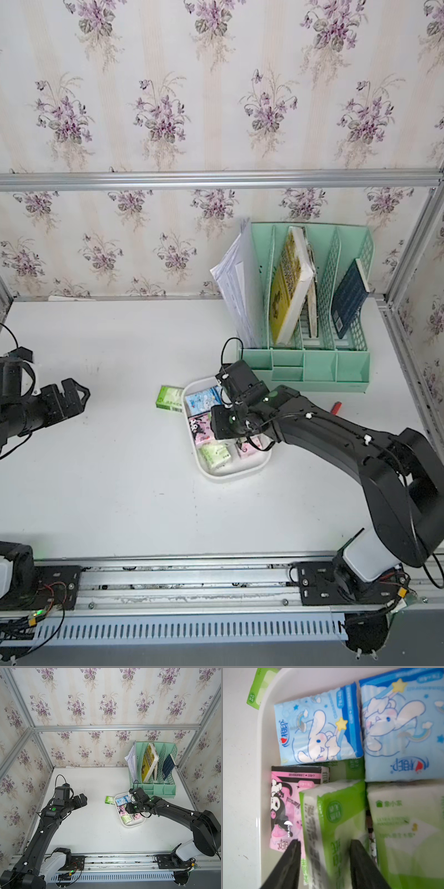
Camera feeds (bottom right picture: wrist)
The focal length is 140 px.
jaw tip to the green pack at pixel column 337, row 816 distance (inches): 1.2
